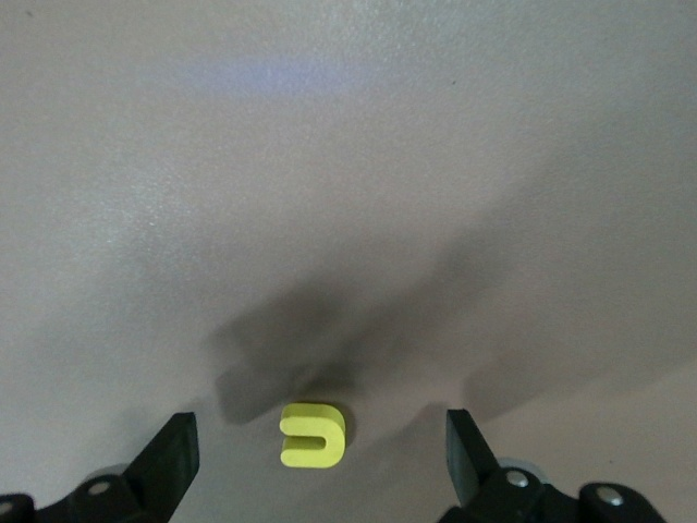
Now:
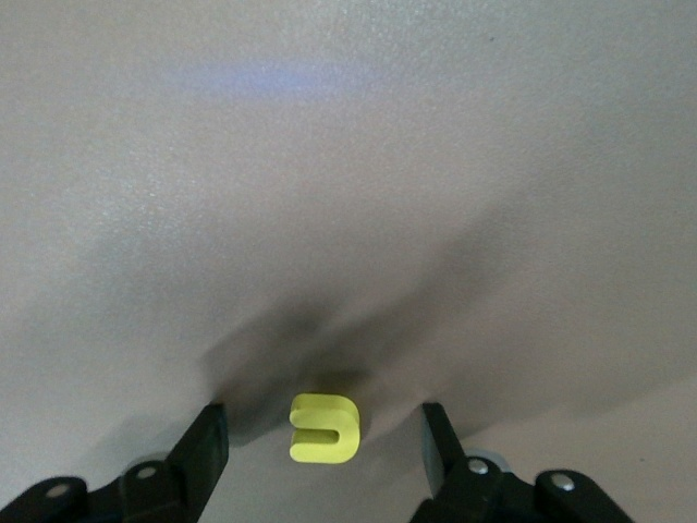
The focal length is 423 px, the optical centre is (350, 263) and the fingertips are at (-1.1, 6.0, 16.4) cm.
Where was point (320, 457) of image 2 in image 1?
[309, 462]
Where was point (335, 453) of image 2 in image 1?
[324, 458]
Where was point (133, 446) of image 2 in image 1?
[128, 441]
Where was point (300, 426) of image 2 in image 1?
[289, 433]
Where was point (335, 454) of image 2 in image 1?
[324, 459]
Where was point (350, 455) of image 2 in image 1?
[336, 460]
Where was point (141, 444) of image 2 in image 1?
[135, 439]
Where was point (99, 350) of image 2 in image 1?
[104, 364]
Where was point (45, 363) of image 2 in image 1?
[54, 377]
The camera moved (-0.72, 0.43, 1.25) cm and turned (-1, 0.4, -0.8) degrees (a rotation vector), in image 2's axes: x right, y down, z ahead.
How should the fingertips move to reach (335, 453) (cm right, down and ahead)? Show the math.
In image 1: (324, 458)
Lens distortion: small, but there's too little parallax to triangulate reliably
Estimated depth ≈ 14.4 cm
Right of the camera = (x − centre x) × depth ÷ focal length = (335 − 350) × 14.4 ÷ 423 = -0.5 cm
Down from the camera = (y − centre y) × depth ÷ focal length = (453 − 263) × 14.4 ÷ 423 = 6.5 cm
From the fingertips = (right, down, depth) − fingertips = (-0.5, 6.5, 14.4) − (-1.1, 6.0, 16.4) = (0.6, 0.5, -2.0) cm
Between the fingers? yes
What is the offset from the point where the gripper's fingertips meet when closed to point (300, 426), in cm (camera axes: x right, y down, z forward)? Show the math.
In image 1: (289, 433)
Lens distortion: small
With the camera's turn undone = (289, 433) rotated by (1, -0.4, 0.8) degrees = (284, 424)
Shift in x = 284 − 300 = -16 px
Pixels from centre = 284 − 350 = -66 px
Depth = (focal length × move right − pixels from centre × move ahead) ÷ shift = (423 × (-0.72) − (-66) × 1.25) ÷ (-16) = (-304.56 − (-82.5)) ÷ (-16) = -222.06 ÷ (-16) = 13.9 cm
Right of the camera = (x − centre x) × depth ÷ focal length = (300 − 350) × 13.9 ÷ 423 = -1.6 cm
Down from the camera = (y − centre y) × depth ÷ focal length = (426 − 263) × 13.9 ÷ 423 = 5.4 cm
From the fingertips = (right, down, depth) − fingertips = (-1.6, 5.4, 13.9) − (-1.1, 6.0, 16.4) = (-0.5, -0.6, -2.5) cm
Between the fingers? yes
